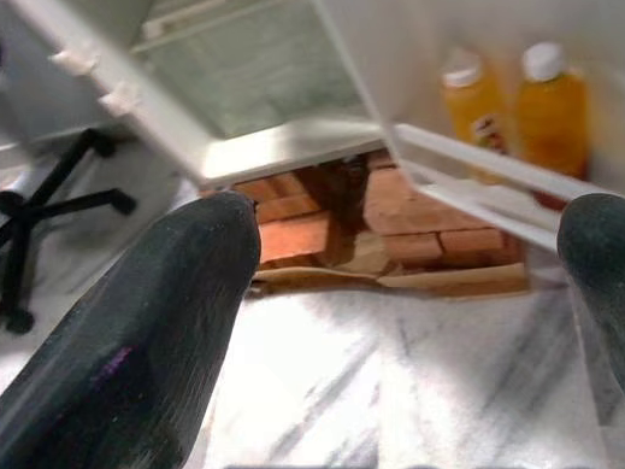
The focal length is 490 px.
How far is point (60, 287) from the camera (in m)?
1.23
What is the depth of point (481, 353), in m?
0.79
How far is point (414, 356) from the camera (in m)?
0.83
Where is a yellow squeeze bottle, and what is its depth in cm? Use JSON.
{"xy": [473, 100], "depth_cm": 48.7}
